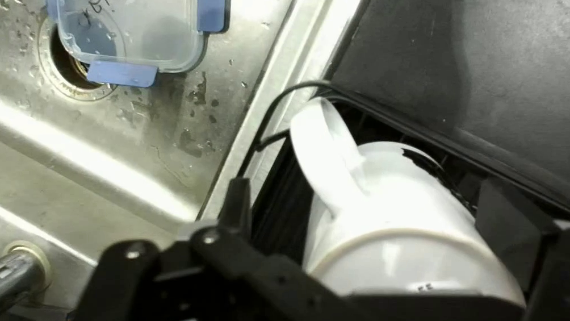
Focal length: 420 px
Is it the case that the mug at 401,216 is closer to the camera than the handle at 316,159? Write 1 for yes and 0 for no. 1
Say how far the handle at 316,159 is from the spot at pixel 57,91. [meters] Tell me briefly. Just about 0.449 m.
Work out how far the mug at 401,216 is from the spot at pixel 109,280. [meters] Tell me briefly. Around 0.098 m.
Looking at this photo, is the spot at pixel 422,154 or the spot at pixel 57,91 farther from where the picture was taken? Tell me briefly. It would be the spot at pixel 57,91.
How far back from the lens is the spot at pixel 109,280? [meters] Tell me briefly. Its depth is about 0.096 m.
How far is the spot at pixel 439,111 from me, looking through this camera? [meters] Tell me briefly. Around 0.288 m.
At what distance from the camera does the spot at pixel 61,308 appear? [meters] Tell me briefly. About 0.411 m.
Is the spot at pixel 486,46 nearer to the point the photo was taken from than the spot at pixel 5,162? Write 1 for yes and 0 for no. 1
